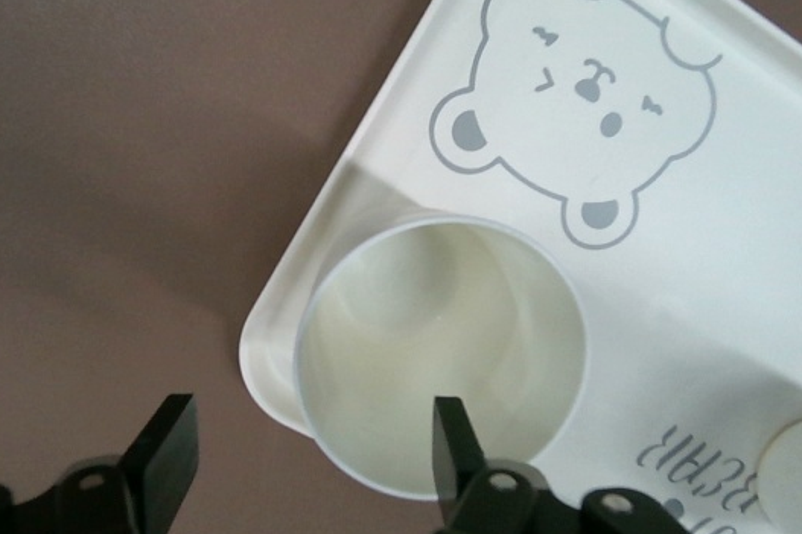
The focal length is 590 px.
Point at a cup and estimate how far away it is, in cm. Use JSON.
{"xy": [445, 305], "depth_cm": 23.1}
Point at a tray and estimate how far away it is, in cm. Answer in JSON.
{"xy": [583, 95], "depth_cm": 22.3}
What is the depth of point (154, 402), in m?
0.235
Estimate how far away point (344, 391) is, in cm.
20.1
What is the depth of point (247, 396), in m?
0.238
